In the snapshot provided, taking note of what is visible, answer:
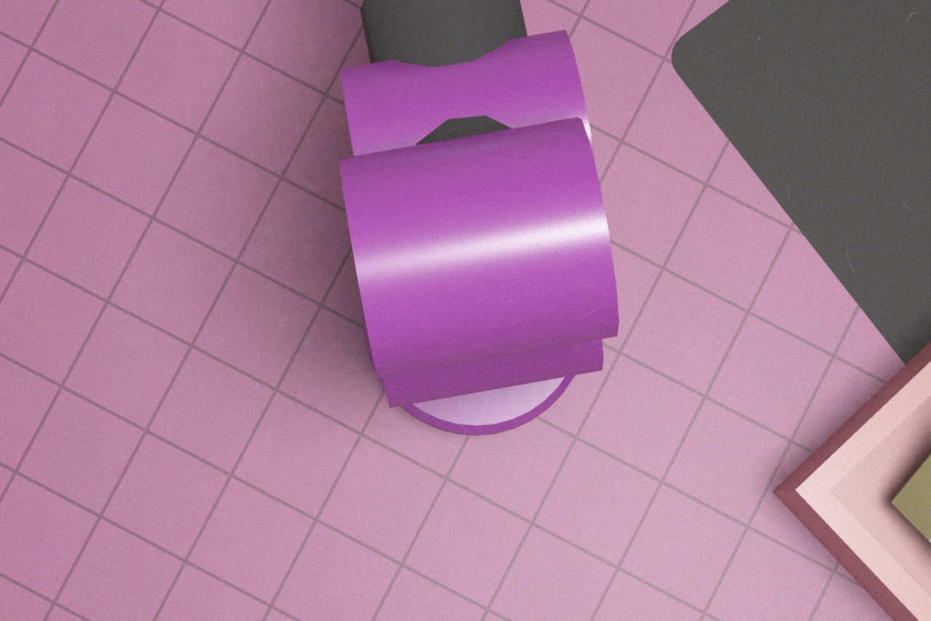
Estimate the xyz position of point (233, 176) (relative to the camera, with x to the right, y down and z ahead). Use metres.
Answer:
(-0.121, -0.070, 1.087)

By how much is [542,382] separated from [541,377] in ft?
0.459

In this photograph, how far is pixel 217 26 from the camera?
3.591 ft

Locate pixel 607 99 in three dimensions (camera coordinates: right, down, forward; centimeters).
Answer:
(7.4, -11.1, 109.1)

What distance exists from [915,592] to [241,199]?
394 mm

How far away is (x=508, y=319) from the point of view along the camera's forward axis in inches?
30.75

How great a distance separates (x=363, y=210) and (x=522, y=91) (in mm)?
98

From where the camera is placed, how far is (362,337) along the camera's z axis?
107.9 cm

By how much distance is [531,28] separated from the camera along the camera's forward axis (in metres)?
1.095

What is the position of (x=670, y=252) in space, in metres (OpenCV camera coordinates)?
(0.106, -0.030, 1.084)

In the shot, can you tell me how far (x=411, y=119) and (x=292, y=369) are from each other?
279mm

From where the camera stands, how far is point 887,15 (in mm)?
1096

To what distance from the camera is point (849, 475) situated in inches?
42.09

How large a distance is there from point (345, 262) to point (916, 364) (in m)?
0.295

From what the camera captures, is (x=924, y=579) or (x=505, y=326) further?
(x=924, y=579)

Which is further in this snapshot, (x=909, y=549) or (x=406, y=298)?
(x=909, y=549)

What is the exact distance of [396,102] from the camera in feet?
2.732

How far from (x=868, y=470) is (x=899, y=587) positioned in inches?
3.61

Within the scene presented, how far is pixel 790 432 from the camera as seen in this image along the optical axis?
3.526ft

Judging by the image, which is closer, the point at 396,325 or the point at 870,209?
the point at 396,325

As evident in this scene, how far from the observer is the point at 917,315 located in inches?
42.53
